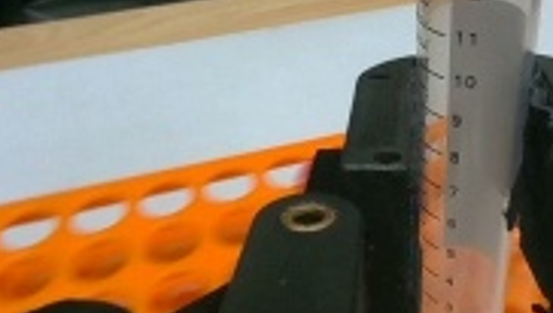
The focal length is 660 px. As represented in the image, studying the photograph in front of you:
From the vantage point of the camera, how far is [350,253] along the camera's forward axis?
0.219ft

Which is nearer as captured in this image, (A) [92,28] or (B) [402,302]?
(B) [402,302]

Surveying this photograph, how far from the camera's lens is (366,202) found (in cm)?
7.7

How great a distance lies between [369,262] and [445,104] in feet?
0.07

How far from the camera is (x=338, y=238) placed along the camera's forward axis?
0.227ft

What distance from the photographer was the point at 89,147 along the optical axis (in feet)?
1.18

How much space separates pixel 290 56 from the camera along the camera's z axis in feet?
1.35

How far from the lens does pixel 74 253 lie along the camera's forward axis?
23.7 centimetres

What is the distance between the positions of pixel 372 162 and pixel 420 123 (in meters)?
0.02

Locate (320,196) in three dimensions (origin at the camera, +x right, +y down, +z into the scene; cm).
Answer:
(0.5, 0.4, 7.6)

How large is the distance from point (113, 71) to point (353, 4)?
0.19 meters

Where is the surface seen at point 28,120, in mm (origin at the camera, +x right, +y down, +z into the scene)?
(-128, -21, 381)

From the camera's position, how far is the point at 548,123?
81 millimetres

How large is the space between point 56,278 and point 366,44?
0.25 metres

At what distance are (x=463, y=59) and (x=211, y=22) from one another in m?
0.43

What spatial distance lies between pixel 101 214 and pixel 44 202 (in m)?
0.02

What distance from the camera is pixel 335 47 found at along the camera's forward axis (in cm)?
41.5

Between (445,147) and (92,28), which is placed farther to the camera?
(92,28)

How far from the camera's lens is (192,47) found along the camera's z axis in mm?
428

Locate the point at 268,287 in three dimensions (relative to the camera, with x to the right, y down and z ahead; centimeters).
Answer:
(0.0, 1.2, 6.4)
